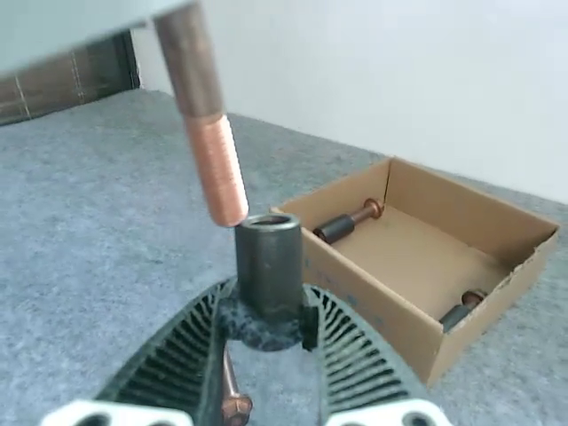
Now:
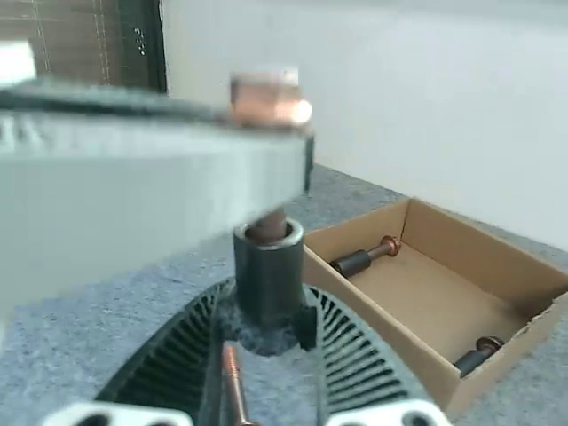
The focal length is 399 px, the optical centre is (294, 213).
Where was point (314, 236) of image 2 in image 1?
[295, 204]
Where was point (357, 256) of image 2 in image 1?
[340, 221]
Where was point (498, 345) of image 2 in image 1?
[482, 298]
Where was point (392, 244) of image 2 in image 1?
[375, 206]
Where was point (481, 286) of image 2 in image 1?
[465, 241]
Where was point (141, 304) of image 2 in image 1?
[124, 288]
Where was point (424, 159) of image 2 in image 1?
[404, 117]
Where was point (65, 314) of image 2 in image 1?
[47, 304]
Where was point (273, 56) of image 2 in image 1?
[242, 20]
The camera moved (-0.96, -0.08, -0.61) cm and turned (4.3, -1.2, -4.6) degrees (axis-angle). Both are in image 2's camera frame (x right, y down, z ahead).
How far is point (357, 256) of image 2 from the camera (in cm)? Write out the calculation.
In image 1: (340, 221)
Lens distortion: small
With the camera's turn undone = (340, 221) rotated by (-4.3, 1.2, 4.6) degrees = (347, 255)
Parallax in x = 347 - 357 = -10 px
Pixels from centre = 347 - 294 = 53 px
Depth = (focal length * move right - pixels from centre * move ahead) / parallax = (399 * (-0.96) - 53 * (-0.61)) / (-10) = (-383.04 - (-32.33)) / (-10) = -350.71 / (-10) = 35.1 cm
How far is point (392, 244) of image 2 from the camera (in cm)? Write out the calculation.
In image 1: (375, 206)
Lens distortion: small
With the camera's turn undone = (375, 206) rotated by (-4.3, 1.2, 4.6) degrees = (383, 243)
Parallax in x = 383 - 392 = -9 px, too small to triangulate
Depth ≈ 37.4 cm
